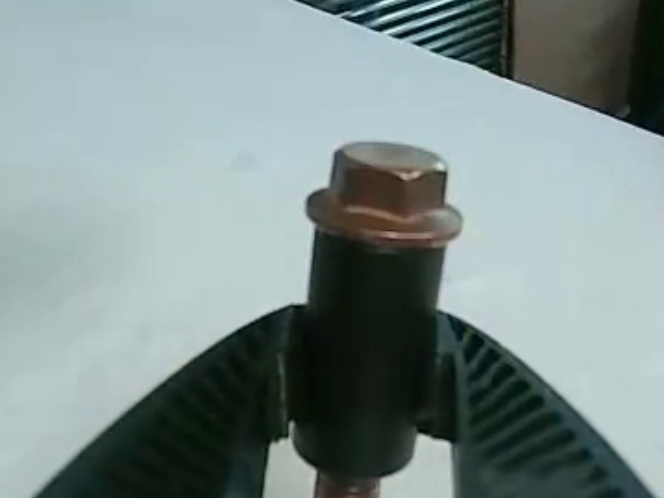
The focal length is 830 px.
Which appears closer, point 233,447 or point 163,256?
point 233,447

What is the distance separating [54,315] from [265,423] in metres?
0.25

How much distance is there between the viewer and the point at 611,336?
0.35 m

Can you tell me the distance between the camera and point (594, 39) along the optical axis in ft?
5.70

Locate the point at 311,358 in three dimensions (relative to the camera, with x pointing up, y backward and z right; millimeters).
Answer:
(-16, -128, -3)

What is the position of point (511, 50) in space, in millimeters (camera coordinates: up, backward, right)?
(381, -1567, 345)

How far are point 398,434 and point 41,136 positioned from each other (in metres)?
0.39

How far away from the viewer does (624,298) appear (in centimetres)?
37.1

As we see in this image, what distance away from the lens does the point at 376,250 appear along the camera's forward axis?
116 mm

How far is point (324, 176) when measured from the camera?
44.9 cm

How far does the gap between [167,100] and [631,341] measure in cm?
31.5

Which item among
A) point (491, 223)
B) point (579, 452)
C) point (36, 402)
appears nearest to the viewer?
point (579, 452)

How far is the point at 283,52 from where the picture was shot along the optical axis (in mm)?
596

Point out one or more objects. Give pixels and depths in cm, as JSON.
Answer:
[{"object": "copper bolt", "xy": [383, 191], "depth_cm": 11.6}, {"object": "black sleeve", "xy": [368, 345], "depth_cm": 12.2}]

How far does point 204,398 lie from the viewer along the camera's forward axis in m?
0.11

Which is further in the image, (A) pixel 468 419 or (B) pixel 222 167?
(B) pixel 222 167

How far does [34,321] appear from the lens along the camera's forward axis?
1.121 ft

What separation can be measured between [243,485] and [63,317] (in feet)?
0.86
